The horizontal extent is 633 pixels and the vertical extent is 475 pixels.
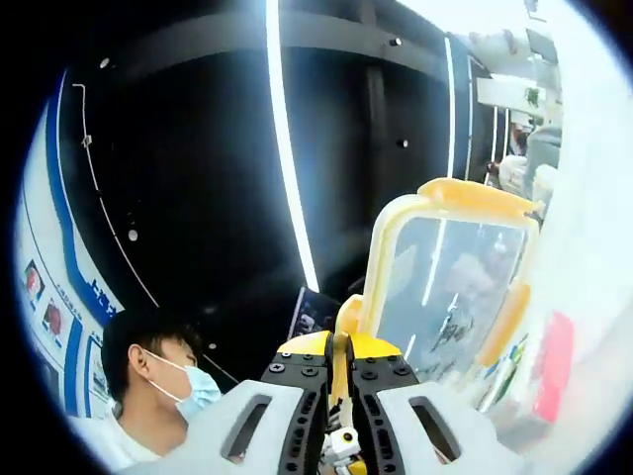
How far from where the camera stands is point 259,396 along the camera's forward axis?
61 millimetres

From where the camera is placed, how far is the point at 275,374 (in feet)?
0.254
